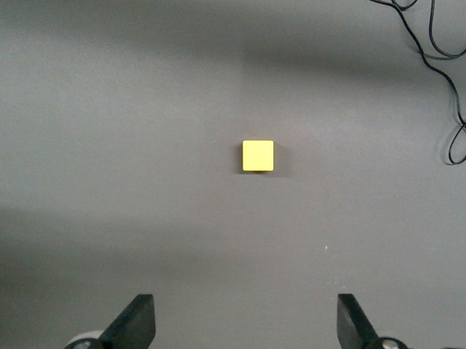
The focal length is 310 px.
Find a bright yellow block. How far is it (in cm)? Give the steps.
Position in the image: (259, 151)
Edge pixels: (258, 140), (258, 171)
Size in the image = 171 - 140 = 31 px
Actual size ≈ 5.1 cm
Distance from the camera = focal length · actual size / size in the image = 310 · 5.1 / 31 = 51.0 cm
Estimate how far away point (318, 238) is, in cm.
58.8
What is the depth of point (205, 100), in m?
0.554
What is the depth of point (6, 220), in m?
0.589
